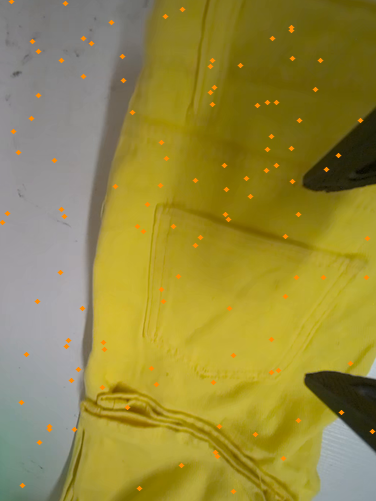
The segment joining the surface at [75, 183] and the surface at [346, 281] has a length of 21 centimeters.
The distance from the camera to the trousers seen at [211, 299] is 18 centimeters.
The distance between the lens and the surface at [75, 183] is 22 centimeters.
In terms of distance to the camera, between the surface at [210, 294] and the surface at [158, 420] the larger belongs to the surface at [158, 420].
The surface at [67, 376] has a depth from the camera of 26 centimeters.
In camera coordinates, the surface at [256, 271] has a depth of 17 centimeters.
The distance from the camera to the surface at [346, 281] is 17 centimeters.
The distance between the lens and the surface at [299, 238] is 17 centimeters.
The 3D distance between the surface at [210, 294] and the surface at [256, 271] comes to 3 centimeters.
